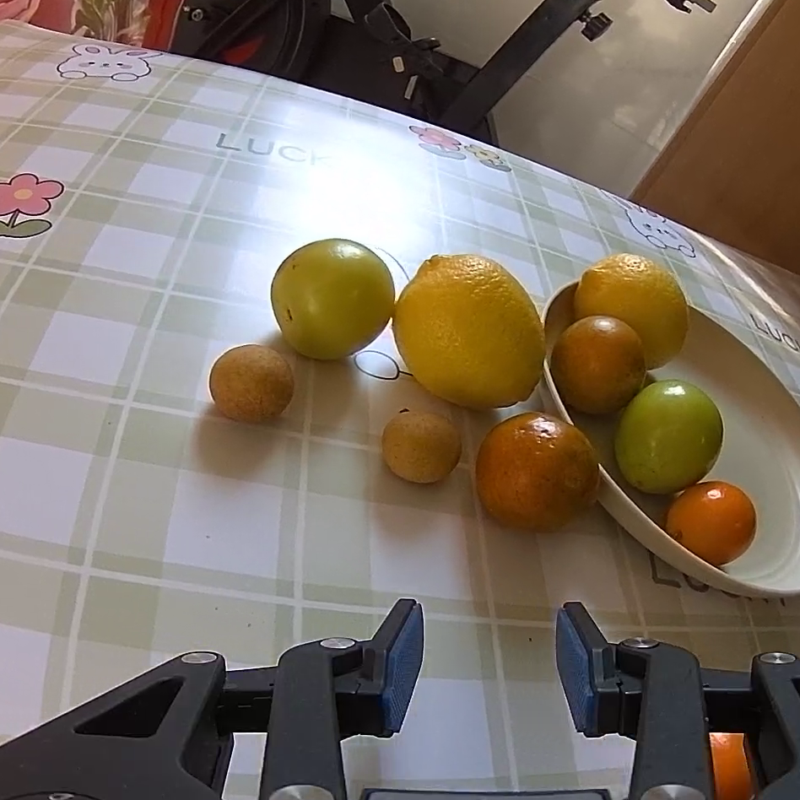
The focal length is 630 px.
How far is the cream plate seen at (x=794, y=471) from where the picture was taken in centimetres? approximately 33.5 cm
The checked tablecloth seen at (x=36, y=420) — depth in centimetres? approximately 16.9 cm
The green fruit seen at (x=332, y=298) width in centimetres? approximately 4.6 cm
Grasp planning: width of the dark orange seen at (x=537, y=471) in centimetres? approximately 4.3 cm
The large lemon seen at (x=470, y=341) — depth in centimetres? approximately 22.3 cm
